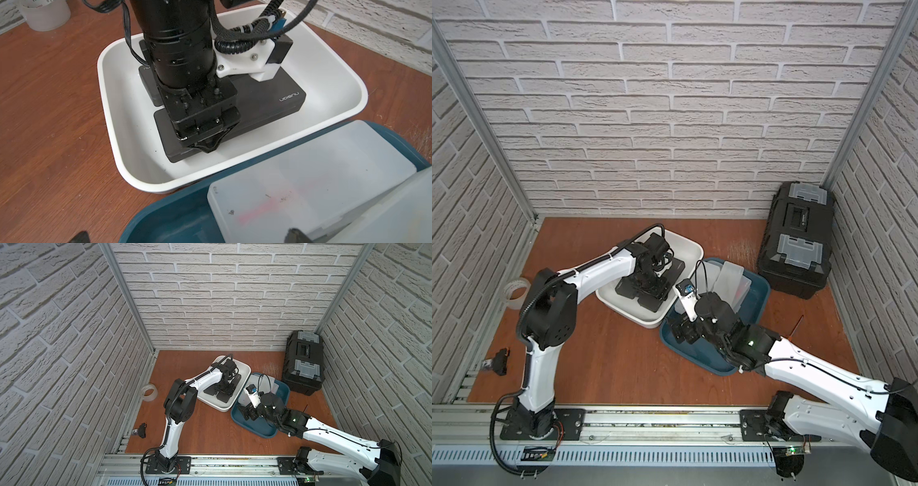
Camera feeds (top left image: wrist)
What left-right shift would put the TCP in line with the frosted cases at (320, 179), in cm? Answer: 13 cm to the right.
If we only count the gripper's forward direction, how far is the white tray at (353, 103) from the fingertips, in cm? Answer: 21 cm.
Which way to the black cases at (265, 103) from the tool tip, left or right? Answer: Right.
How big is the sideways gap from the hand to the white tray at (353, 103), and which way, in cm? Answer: 23 cm to the right.
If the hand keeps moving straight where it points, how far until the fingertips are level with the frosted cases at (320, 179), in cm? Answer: 10 cm.
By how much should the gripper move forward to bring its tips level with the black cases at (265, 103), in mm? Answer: 207 mm.
